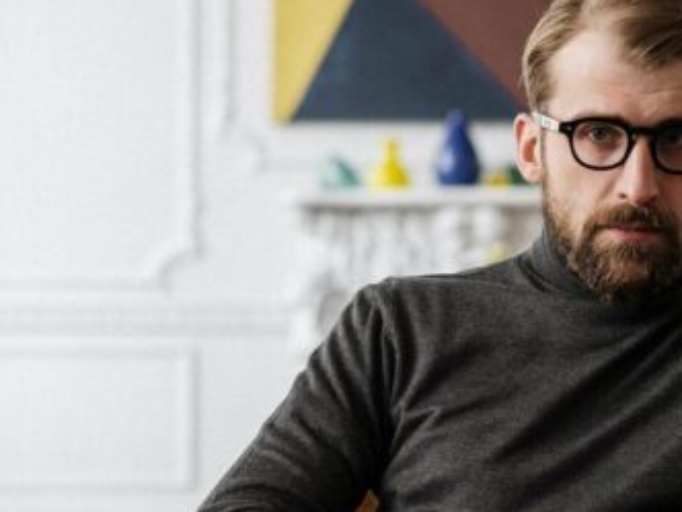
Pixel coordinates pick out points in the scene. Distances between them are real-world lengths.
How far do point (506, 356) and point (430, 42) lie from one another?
4136 millimetres

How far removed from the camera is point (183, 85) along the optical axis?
5.68 metres

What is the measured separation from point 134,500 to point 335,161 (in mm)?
1421

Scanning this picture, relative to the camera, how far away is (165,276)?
5655 millimetres

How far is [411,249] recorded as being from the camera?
5414 millimetres

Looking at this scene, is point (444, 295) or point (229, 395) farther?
point (229, 395)

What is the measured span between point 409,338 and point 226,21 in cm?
429

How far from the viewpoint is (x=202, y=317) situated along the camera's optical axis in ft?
18.5

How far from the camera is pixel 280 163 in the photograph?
5640 mm

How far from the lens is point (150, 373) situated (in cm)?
566

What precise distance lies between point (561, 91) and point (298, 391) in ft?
1.25

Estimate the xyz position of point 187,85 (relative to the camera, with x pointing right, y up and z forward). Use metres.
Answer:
(-0.55, 0.61, 5.68)

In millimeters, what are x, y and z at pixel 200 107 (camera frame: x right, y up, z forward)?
(-504, 533, 5689)

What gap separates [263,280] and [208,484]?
2.54 feet

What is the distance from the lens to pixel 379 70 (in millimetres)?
5547

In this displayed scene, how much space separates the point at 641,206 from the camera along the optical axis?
1416 mm

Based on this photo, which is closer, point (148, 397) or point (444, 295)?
point (444, 295)

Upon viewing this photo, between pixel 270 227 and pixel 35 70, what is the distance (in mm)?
1015

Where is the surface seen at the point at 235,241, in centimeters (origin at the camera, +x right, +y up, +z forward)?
(-38, 5, 566)

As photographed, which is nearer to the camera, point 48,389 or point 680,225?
point 680,225

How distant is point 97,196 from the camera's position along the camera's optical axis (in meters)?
5.71
